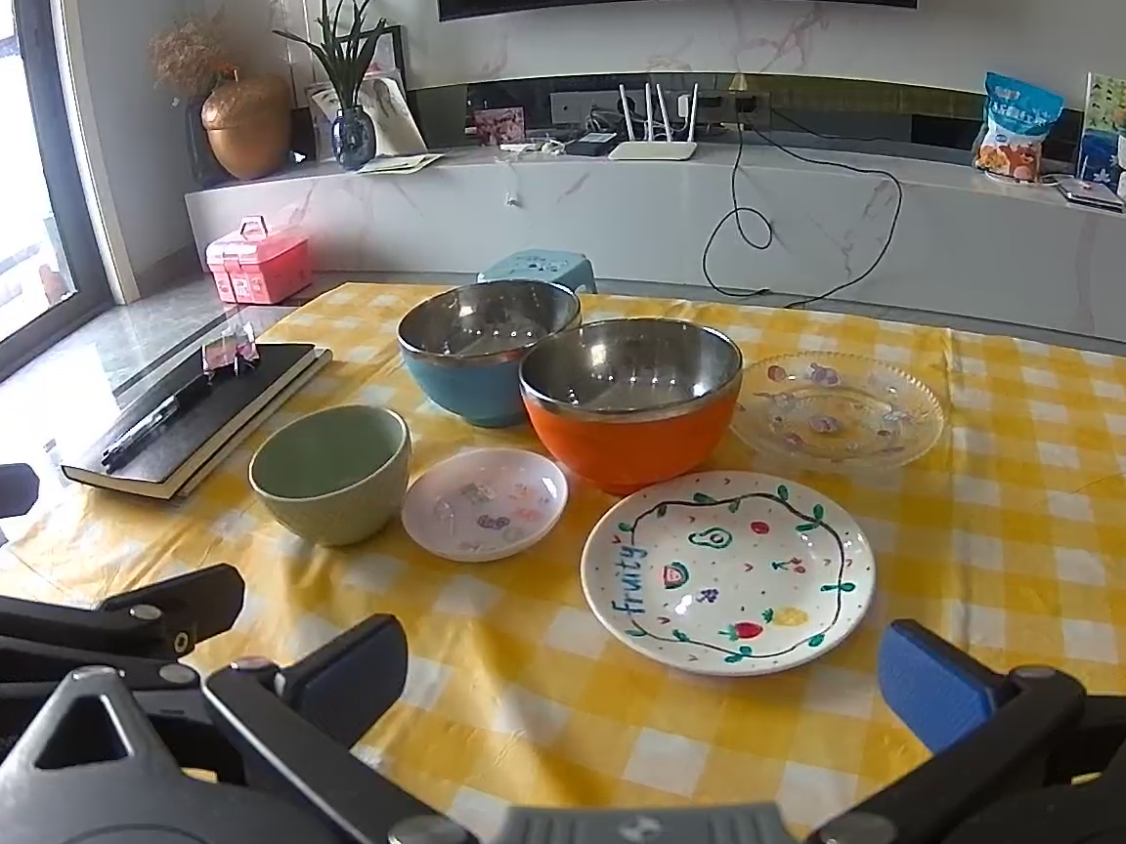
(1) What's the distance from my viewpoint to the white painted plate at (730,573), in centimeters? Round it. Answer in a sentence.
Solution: The range from the camera to the white painted plate at (730,573) is 36 centimeters.
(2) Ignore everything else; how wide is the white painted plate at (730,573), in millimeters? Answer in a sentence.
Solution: To fit around the white painted plate at (730,573), the fingers should spread 146 millimeters.
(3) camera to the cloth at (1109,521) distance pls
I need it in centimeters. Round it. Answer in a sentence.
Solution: In this image, the depth of the cloth at (1109,521) is roughly 38 centimeters.
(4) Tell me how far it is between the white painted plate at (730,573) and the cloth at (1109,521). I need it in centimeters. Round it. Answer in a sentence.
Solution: In the real scene, the white painted plate at (730,573) and the cloth at (1109,521) are separated by 24 centimeters, point to point.
